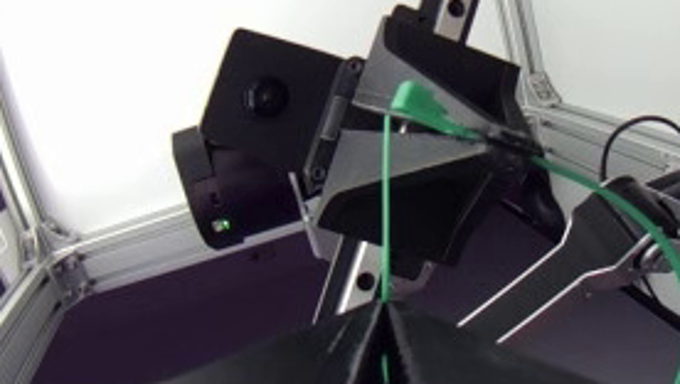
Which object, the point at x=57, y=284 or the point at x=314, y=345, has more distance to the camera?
the point at x=57, y=284
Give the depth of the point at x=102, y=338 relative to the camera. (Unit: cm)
281.8 centimetres
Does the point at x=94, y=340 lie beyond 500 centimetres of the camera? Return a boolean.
false
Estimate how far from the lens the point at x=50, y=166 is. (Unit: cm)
73.3 centimetres
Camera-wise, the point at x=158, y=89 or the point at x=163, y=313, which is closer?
the point at x=158, y=89
